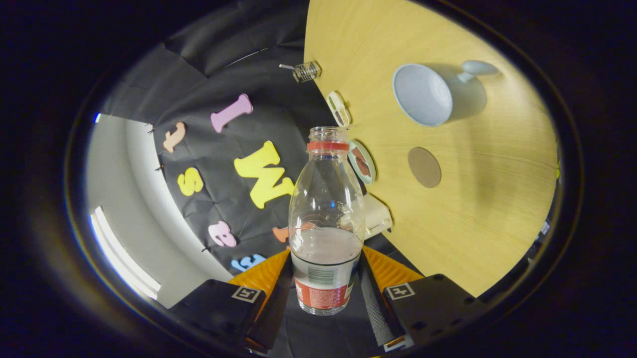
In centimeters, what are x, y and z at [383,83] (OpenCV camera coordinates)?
(11.4, -21.1, 23.1)

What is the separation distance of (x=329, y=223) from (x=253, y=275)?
7.0cm

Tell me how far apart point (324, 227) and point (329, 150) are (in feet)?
0.186

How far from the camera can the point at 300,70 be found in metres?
0.494

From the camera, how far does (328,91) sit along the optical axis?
1.639ft

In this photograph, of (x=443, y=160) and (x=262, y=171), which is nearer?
(x=443, y=160)

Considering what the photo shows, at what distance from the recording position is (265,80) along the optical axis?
2.362ft

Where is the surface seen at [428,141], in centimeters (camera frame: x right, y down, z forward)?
(17.5, -7.4, 21.6)

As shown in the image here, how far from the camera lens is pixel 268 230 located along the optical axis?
2.957ft

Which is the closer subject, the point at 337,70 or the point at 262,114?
the point at 337,70

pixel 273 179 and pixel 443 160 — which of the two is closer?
pixel 443 160

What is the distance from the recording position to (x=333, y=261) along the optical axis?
0.314 feet

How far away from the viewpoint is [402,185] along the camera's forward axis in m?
0.377

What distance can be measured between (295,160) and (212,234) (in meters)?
0.845

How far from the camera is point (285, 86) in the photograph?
2.467 feet

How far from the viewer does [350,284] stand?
106 millimetres

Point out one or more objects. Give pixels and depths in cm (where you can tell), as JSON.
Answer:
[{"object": "coaster", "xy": [424, 167], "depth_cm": 25.9}, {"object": "bottle", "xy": [326, 224], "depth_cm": 9.8}, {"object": "cup", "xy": [423, 94]}, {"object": "worktop", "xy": [497, 209]}]

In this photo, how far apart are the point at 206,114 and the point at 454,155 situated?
114.2 cm
